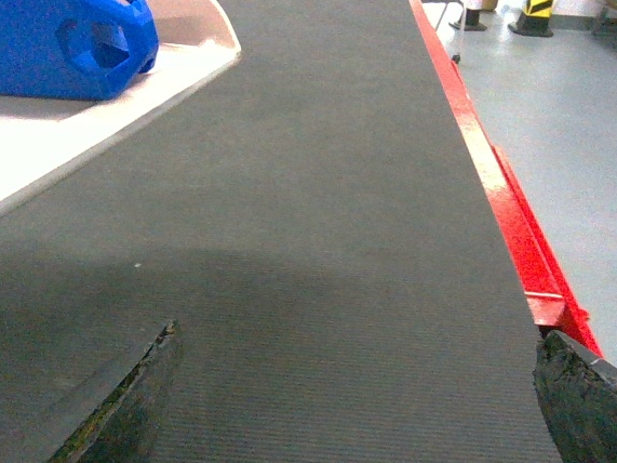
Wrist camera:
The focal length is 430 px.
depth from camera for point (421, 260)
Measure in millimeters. About 337 millimeters.
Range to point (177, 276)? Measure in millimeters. About 317 millimeters.
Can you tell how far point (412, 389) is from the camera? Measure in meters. About 0.252 meters.
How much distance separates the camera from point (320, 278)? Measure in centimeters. About 31.9 centimeters.
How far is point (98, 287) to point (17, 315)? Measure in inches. About 2.0 inches.
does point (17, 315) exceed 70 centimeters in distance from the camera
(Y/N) N.
